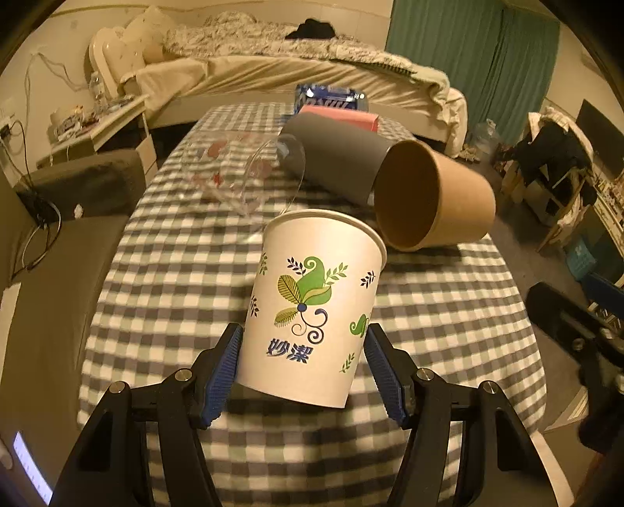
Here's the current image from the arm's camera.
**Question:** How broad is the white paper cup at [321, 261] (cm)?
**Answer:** 5.5 cm

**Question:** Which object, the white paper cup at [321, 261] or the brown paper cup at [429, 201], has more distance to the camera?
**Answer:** The brown paper cup

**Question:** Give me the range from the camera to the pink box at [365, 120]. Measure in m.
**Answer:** 0.231 m

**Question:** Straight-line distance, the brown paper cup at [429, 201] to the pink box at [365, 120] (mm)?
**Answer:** 133 mm

